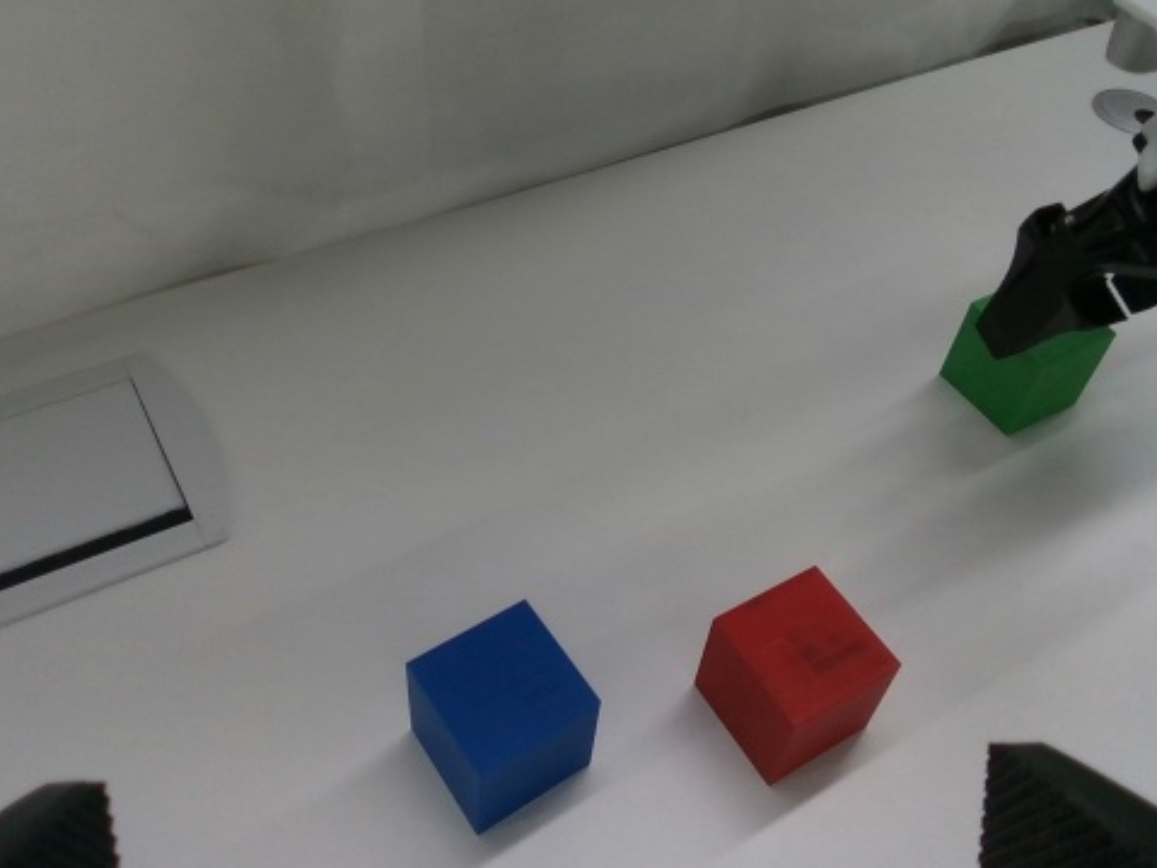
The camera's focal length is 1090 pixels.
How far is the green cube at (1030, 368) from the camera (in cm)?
48.4
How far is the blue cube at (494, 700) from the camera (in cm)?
39.0
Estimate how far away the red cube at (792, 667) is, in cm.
40.4
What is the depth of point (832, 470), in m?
0.488
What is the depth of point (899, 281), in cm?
56.8
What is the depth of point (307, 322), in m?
0.540
